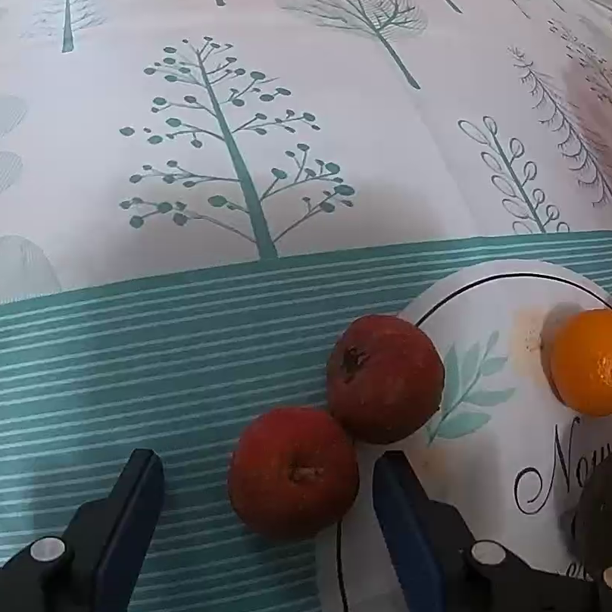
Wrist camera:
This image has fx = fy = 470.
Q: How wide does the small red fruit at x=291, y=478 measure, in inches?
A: It's about 1.2in across.
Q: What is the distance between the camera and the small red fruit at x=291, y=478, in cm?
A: I'd say 10.4cm.
